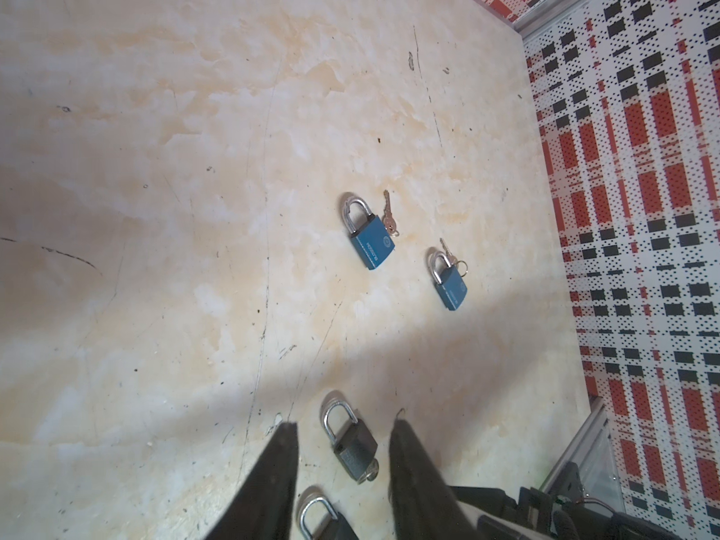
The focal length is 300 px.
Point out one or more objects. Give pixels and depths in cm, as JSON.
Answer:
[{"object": "tabletop", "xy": [92, 281], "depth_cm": 15.9}]

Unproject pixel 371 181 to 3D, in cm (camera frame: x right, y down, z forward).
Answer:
(1.0, -8.3, 30.4)

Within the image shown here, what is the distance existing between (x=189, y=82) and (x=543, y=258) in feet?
1.863

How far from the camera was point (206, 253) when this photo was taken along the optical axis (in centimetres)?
19.9

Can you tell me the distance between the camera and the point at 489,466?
0.378 m

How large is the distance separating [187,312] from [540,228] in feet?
1.885

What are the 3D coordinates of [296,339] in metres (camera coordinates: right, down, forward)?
(-0.050, 0.051, 0.234)

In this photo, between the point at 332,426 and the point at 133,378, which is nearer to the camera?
the point at 133,378

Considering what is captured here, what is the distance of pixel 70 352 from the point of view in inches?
5.93

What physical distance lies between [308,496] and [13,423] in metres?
0.178

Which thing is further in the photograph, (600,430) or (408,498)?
(600,430)

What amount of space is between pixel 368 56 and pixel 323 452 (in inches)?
14.11

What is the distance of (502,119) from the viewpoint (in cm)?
51.4

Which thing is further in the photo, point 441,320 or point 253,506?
point 441,320

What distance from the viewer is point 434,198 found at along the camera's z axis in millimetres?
368

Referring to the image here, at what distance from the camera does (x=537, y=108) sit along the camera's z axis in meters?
0.668

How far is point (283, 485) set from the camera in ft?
0.243

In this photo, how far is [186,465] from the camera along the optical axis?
178 mm
